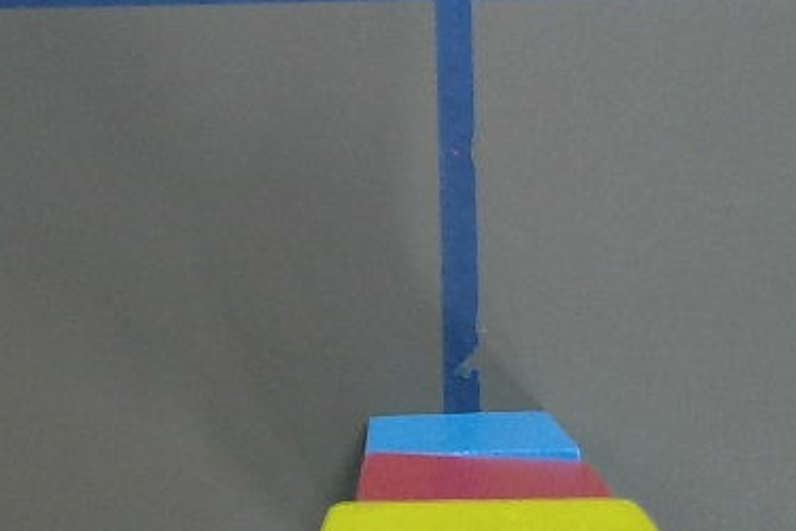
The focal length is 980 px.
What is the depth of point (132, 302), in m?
0.266
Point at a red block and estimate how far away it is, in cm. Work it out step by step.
Position in the image: (393, 476)
Edges: (361, 476), (599, 476)
Size in the image = 599 − 361 = 238 px
True size ≈ 4.9 cm
Distance from the camera = focal length × true size ÷ size in the image = 980 × 4.9 ÷ 238 = 20.2 cm
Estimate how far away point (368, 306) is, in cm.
26.7
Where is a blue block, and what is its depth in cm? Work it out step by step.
Position in the image: (489, 434)
Edges: (368, 430), (568, 436)
Size in the image = √((568 − 368)² + (436 − 430)²) = 200 px
True size ≈ 5.1 cm
Distance from the camera = focal length × true size ÷ size in the image = 980 × 5.1 ÷ 200 = 25.0 cm
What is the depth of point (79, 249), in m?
0.266
